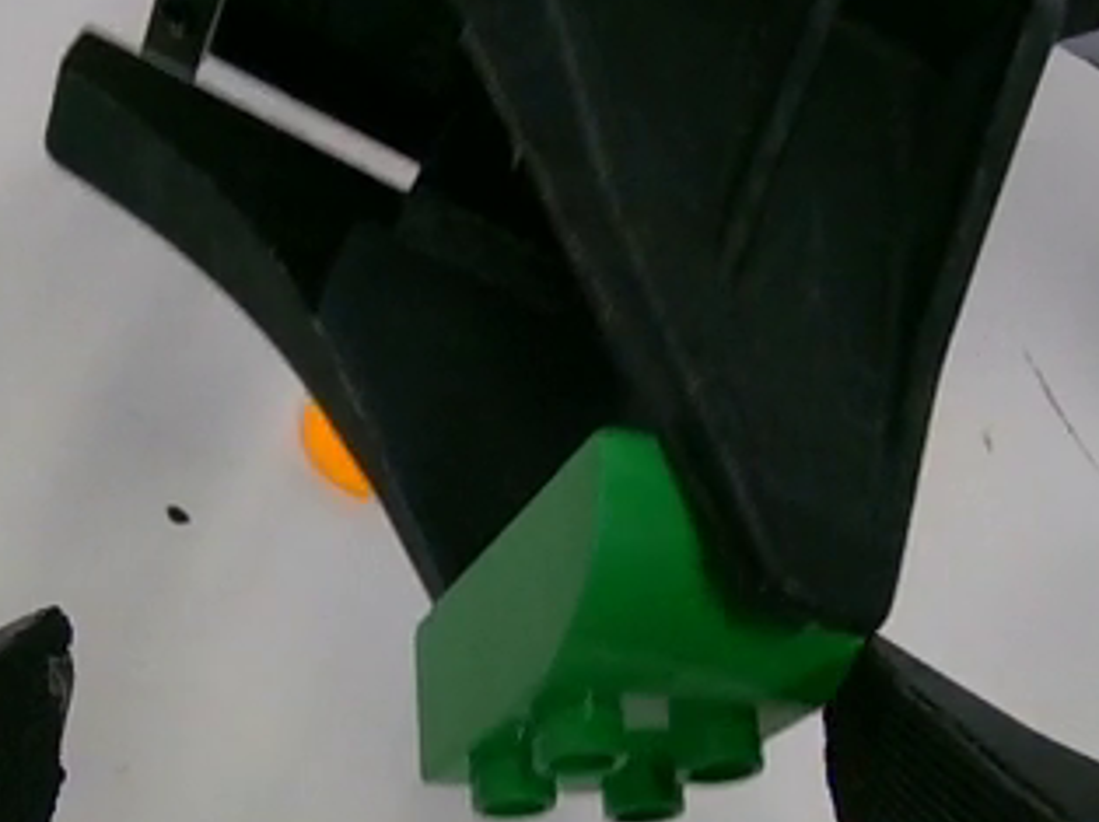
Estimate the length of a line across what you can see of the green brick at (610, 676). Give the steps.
Actual size ≈ 3.5 cm
Opposite edges: (480, 552), (721, 781)
Size in pixels = √((721 − 480)² + (781 − 552)²) = 332 px
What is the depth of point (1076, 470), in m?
0.566
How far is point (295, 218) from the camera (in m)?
0.185
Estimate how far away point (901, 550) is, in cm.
12.5
